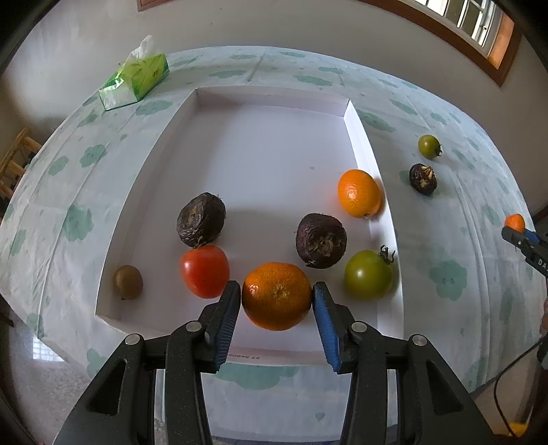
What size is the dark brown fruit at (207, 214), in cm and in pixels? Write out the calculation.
Real size ≈ 3.8 cm
Edge pixels: (182, 240), (222, 200)
Size in the image = √((222 − 182)² + (240 − 200)²) = 57 px
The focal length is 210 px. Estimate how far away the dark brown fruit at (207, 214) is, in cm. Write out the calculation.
Depth = focal length × real size / size in the image = 210 × 3.8 / 57 = 14.0 cm
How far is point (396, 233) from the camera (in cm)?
17.6
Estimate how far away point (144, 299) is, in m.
0.133
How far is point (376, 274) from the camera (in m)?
0.120
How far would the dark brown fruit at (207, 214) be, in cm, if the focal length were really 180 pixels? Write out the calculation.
Depth = focal length × real size / size in the image = 180 × 3.8 / 57 = 12.0 cm
